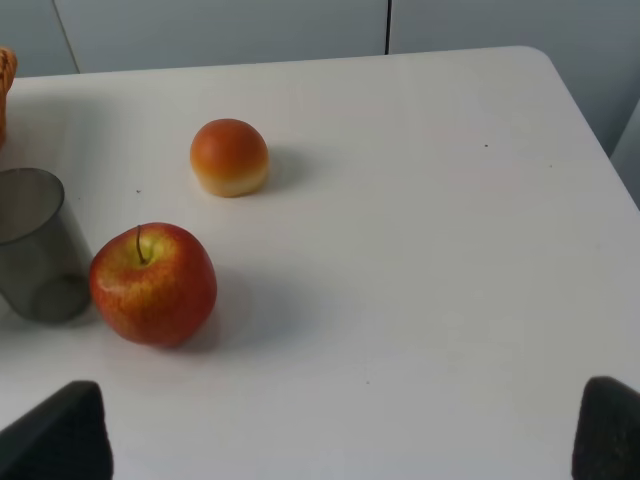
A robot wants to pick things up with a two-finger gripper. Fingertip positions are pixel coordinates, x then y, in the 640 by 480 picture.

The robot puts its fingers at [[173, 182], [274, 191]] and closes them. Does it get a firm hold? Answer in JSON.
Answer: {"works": false, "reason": "slips"}

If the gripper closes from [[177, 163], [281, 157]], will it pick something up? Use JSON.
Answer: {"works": true}

